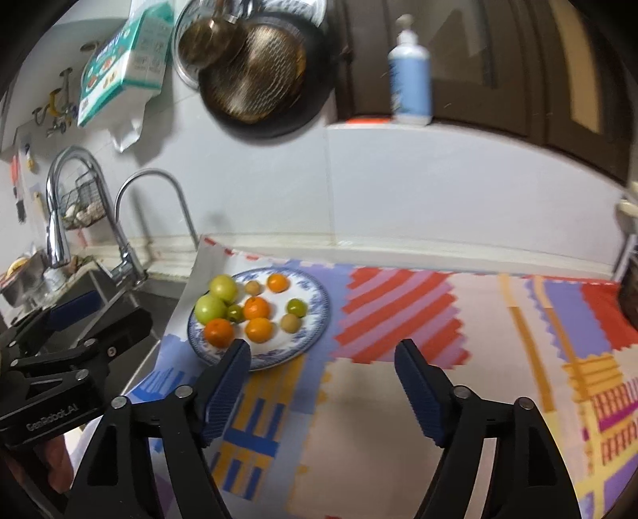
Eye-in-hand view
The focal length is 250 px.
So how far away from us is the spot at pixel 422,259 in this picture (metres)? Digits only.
0.394
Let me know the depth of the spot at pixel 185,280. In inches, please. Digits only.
19.0
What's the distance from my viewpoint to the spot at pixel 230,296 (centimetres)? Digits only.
36.2
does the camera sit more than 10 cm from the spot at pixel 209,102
Yep
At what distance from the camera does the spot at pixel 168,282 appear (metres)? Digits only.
0.489
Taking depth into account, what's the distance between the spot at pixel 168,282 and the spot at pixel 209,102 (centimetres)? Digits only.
39.5
